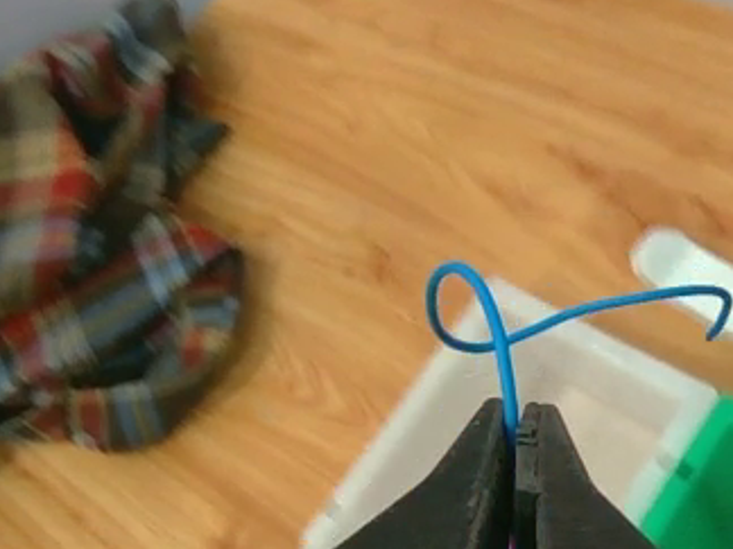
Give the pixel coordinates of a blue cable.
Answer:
(494, 335)

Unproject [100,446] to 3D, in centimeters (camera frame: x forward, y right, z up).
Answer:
(58.4, -14.5, -9.7)

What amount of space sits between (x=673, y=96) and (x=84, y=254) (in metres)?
0.340

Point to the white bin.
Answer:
[607,380]

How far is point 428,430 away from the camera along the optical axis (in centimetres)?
43.4

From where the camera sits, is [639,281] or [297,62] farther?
[297,62]

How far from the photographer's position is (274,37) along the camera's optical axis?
28.47 inches

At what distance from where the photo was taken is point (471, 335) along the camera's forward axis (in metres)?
0.431

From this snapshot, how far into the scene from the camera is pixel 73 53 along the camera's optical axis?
0.657 metres

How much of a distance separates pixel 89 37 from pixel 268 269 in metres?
0.197

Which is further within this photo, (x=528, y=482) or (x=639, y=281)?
(x=639, y=281)

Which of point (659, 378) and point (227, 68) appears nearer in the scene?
point (659, 378)

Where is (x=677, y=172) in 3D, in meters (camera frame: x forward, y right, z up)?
(0.514, 0.170, 0.056)

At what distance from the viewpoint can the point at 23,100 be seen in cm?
59.1

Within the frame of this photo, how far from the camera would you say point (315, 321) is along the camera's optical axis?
22.74 inches

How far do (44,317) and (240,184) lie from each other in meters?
0.149

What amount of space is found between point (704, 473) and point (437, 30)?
0.391 m

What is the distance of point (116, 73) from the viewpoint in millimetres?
671

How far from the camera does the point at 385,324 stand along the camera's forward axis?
0.554 m
